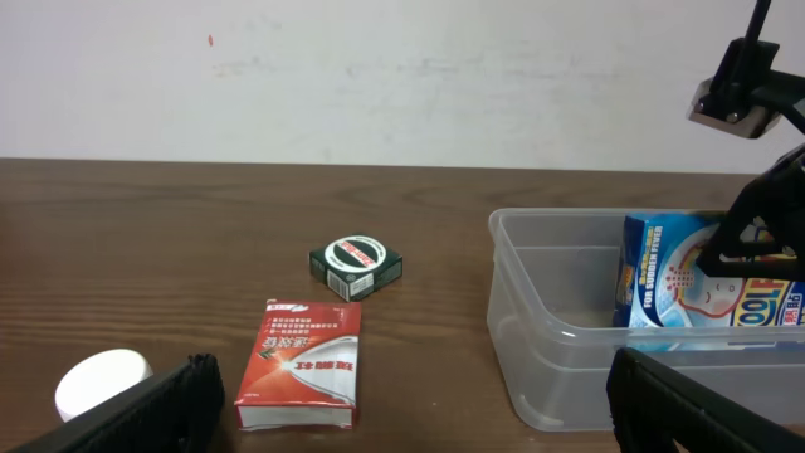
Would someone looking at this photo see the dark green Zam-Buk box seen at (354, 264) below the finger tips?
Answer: No.
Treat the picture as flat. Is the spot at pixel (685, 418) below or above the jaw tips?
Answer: The spot at pixel (685, 418) appears below the jaw tips in the picture.
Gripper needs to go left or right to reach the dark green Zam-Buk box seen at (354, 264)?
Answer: Relative to the end effector, the dark green Zam-Buk box falls on the left.
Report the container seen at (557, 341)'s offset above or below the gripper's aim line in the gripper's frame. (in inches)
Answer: The TCP, moving up or down in the gripper's frame to center on the container seen at (557, 341), needs to go 3.1 inches down.
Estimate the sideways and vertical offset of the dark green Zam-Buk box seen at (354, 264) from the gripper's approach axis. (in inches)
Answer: The sideways and vertical offset from the gripper's axis to the dark green Zam-Buk box seen at (354, 264) is 1.8 inches left and 4.6 inches down.
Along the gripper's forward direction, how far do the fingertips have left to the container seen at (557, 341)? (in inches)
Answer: Along the gripper's pointing direction, the container lies ahead of the fingertips by 3.9 inches.
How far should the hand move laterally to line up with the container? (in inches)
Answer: The horizontal offset in the image from the tool tip to the container is 3.2 inches right.
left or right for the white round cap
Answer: To grasp the white round cap, the jaws have to slide left.
